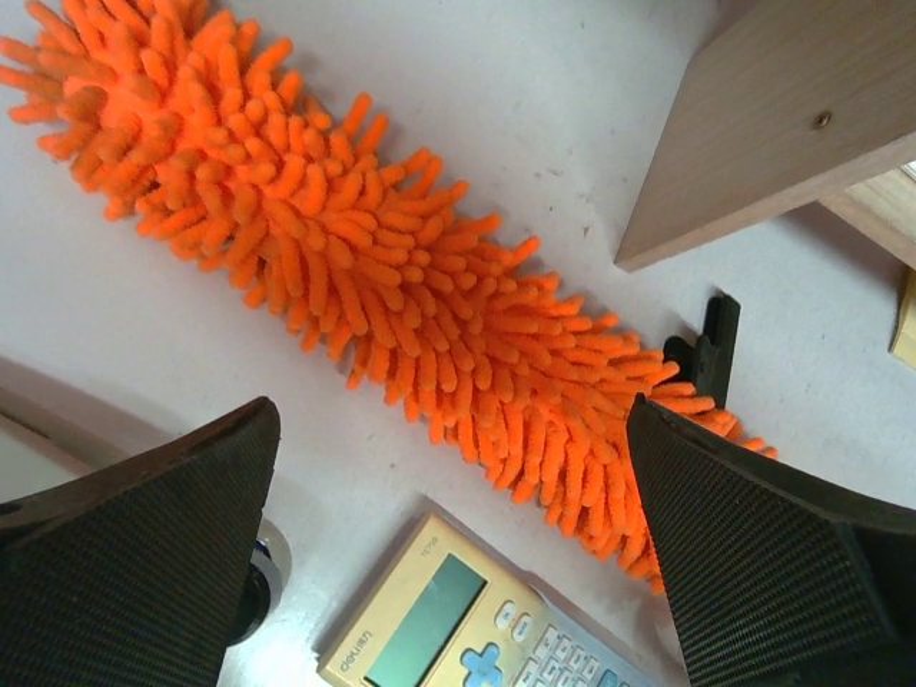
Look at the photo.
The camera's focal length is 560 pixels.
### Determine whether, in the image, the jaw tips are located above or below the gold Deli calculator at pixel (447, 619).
In the image, the jaw tips are above the gold Deli calculator at pixel (447, 619).

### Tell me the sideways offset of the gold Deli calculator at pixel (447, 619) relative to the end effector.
Just about 0.3 cm left.

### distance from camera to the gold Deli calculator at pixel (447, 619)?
I'd say 23.9 cm.

